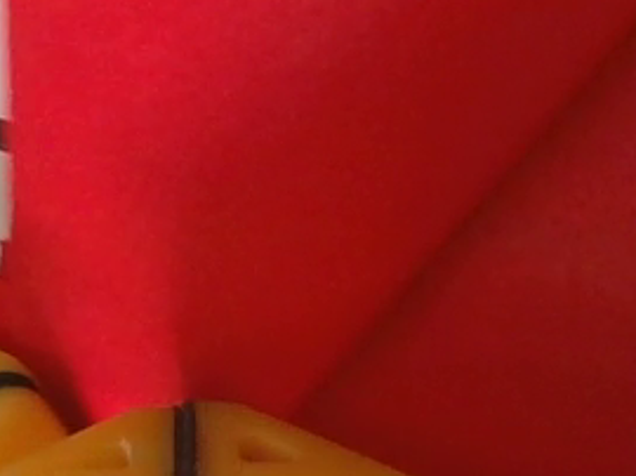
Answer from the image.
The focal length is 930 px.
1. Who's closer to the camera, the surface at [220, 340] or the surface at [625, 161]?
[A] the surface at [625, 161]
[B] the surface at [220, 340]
[A]
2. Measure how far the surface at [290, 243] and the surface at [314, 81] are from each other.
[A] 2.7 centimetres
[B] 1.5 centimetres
[B]
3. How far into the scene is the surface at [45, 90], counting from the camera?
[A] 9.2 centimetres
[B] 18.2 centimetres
[A]
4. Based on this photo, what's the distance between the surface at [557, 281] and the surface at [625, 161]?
1.1 centimetres
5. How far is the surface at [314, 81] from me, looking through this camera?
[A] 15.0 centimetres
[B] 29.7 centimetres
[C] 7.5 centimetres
[C]
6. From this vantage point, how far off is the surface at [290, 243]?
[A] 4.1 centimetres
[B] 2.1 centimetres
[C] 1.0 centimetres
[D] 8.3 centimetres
[D]
